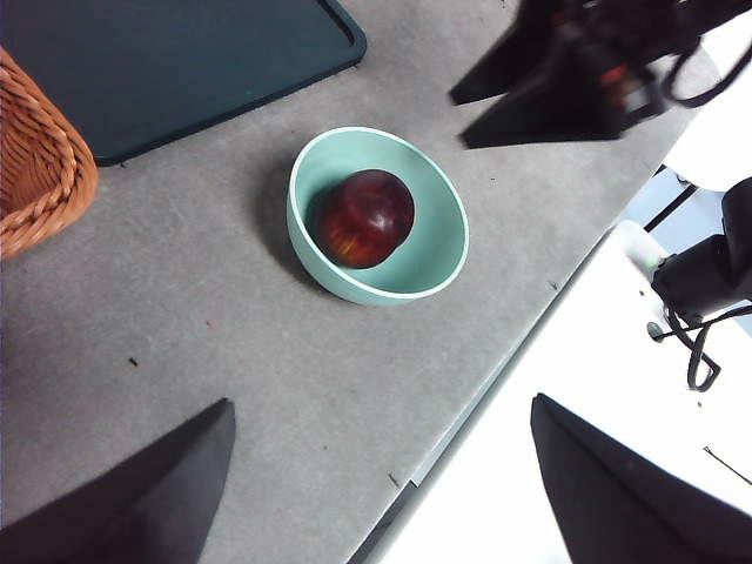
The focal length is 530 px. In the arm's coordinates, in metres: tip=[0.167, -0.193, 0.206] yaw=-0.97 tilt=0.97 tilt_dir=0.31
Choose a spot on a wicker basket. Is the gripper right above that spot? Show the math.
Wicker basket: at (37, 176)
Going straight down, the gripper lands at: (244, 521)
Offset right in the picture ~ -0.126 m
Offset up in the picture ~ 0.138 m
Picture right, in the arm's axes = (cos(yaw), sin(yaw)) = (cos(-0.97), sin(-0.97)) = (0.565, -0.825)
Picture up, in the arm's axes = (-sin(yaw), cos(yaw)) = (0.825, 0.565)
Move = offset right * picture right + offset up * picture up = -0.126 * (0.565, -0.825) + 0.138 * (0.825, 0.565) = (0.043, 0.182) m
Goal = tip + move = (0.167, -0.193) + (0.043, 0.182) = (0.210, -0.011) m
Distance to move = sqrt(0.043**2 + 0.182**2) = 0.187 m
Lined up (within 0.02 m)? 0.187 >= 0.02, so no
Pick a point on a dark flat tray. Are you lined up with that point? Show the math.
Dark flat tray: at (176, 60)
Going straight down, the gripper lands at: (244, 521)
Offset right in the picture ~ -0.087 m
Offset up in the picture ~ 0.283 m
Picture right, in the arm's axes = (cos(yaw), sin(yaw)) = (cos(-0.97), sin(-0.97)) = (0.565, -0.825)
Picture up, in the arm's axes = (-sin(yaw), cos(yaw)) = (0.825, 0.565)
Move = offset right * picture right + offset up * picture up = -0.087 * (0.565, -0.825) + 0.283 * (0.825, 0.565) = (0.184, 0.232) m
Goal = tip + move = (0.167, -0.193) + (0.184, 0.232) = (0.351, 0.039) m
Distance to move = sqrt(0.184**2 + 0.232**2) = 0.296 m
Lined up (within 0.02 m)? 0.296 >= 0.02, so no
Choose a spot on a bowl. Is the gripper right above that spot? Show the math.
Bowl: at (437, 240)
Going straight down, the gripper lands at: (244, 521)
Offset right in the picture ~ 0.101 m
Offset up in the picture ~ 0.176 m
Picture right, in the arm's axes = (cos(yaw), sin(yaw)) = (cos(-0.97), sin(-0.97)) = (0.565, -0.825)
Picture up, in the arm's axes = (-sin(yaw), cos(yaw)) = (0.825, 0.565)
Move = offset right * picture right + offset up * picture up = 0.101 * (0.565, -0.825) + 0.176 * (0.825, 0.565) = (0.202, 0.016) m
Goal = tip + move = (0.167, -0.193) + (0.202, 0.016) = (0.369, -0.177) m
Distance to move = sqrt(0.202**2 + 0.016**2) = 0.203 m
Lined up (within 0.02 m)? 0.203 >= 0.02, so no
